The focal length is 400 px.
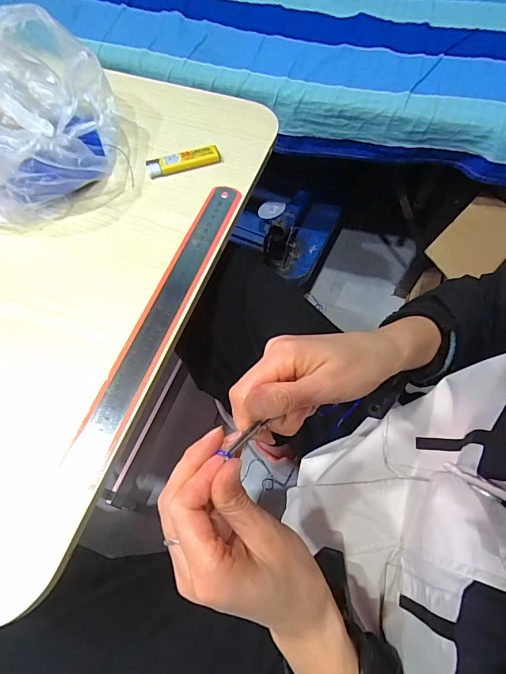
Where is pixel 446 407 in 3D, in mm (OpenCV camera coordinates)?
(165, 60, 342)

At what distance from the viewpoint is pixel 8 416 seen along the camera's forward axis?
12.99 inches

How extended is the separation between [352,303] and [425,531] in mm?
731

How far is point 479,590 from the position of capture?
23.2 centimetres

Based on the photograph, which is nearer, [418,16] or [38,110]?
[38,110]

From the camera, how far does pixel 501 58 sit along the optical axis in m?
0.595

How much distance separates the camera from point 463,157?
0.598 metres

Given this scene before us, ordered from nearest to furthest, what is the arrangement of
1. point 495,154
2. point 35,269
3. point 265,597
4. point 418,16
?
point 265,597, point 35,269, point 495,154, point 418,16

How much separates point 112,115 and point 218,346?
270mm

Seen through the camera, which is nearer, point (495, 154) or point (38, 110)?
point (38, 110)

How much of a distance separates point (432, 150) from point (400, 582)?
57.2cm

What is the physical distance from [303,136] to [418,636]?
642mm

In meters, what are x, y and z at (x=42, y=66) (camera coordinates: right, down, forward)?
(-0.234, -0.299, 0.458)

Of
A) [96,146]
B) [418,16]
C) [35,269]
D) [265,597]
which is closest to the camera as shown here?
[265,597]

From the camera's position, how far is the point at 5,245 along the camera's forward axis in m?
0.411

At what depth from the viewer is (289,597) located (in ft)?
0.660

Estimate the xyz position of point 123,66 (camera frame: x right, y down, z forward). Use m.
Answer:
(-0.208, -0.434, 0.663)

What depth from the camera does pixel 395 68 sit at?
23.52 inches

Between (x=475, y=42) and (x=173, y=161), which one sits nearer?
(x=173, y=161)

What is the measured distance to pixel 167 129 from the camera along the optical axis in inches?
19.61

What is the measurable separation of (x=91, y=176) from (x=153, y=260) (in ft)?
0.351

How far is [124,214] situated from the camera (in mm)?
429

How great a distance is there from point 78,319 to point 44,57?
12.24 inches
